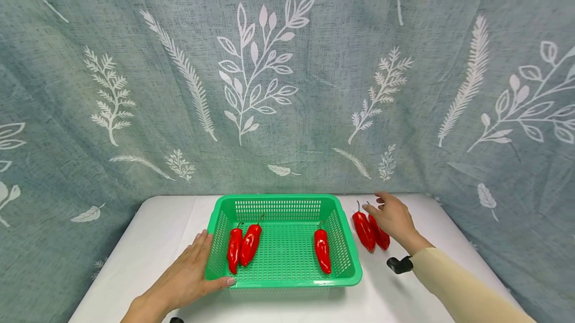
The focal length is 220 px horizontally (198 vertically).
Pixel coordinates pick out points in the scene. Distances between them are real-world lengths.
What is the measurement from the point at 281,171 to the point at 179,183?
1.131ft

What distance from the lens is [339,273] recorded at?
51.9 cm

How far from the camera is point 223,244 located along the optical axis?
0.580m

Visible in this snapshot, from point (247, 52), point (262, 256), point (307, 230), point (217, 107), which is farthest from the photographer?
point (307, 230)

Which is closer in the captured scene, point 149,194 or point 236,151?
point 236,151

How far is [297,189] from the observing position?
748mm

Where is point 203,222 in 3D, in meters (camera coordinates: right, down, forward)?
(-0.237, 0.210, 0.681)

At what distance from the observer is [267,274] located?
1.817ft

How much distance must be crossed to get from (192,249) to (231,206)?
17.7 centimetres

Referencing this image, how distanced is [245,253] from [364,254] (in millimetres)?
324

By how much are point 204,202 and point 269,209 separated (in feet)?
0.763

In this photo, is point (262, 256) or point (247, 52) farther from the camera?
point (262, 256)

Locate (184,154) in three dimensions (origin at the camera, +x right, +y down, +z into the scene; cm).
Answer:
(-27.5, -2.1, 63.8)

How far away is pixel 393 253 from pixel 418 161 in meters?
0.296

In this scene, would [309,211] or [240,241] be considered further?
[309,211]

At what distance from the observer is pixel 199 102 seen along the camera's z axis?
503 millimetres

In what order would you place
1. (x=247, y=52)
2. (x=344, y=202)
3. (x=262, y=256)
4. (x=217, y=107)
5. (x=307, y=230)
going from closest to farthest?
(x=247, y=52) < (x=217, y=107) < (x=262, y=256) < (x=307, y=230) < (x=344, y=202)

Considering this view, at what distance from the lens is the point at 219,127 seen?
0.551 metres

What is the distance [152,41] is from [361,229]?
0.706 m

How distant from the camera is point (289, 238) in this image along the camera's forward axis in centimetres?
63.4

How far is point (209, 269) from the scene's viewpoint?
19.15 inches

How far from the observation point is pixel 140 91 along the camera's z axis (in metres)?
0.491

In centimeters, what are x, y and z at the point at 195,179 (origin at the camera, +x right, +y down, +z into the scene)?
(-27.9, 6.9, 72.4)
